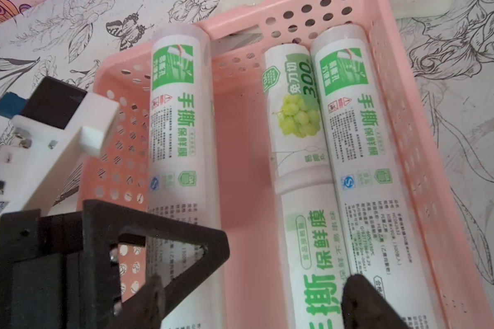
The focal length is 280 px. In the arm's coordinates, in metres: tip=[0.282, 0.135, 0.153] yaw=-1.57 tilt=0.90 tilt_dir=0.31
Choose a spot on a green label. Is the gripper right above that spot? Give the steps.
Green label: pixel (342, 69)
Going straight down, the gripper lands at: (309, 274)
Offset right in the picture ≈ 0.035 m
Offset up in the picture ≈ 0.135 m
Picture right, in the arm's axes = (cos(yaw), sin(yaw)) = (cos(-1.57), sin(-1.57)) = (0.001, -1.000)
Picture up, in the arm's axes = (-sin(yaw), cos(yaw)) = (1.000, 0.001)
Move = offset right × picture right + offset up × picture up = 0.035 × (0.001, -1.000) + 0.135 × (1.000, 0.001) = (0.135, -0.035) m
New position = tip + move = (0.282, 0.135) + (0.135, -0.035) = (0.417, 0.100) m
Length of the move = √(0.135² + (-0.035)²) = 0.139 m
Lined up (within 0.02 m)? 0.139 ≥ 0.02, so no
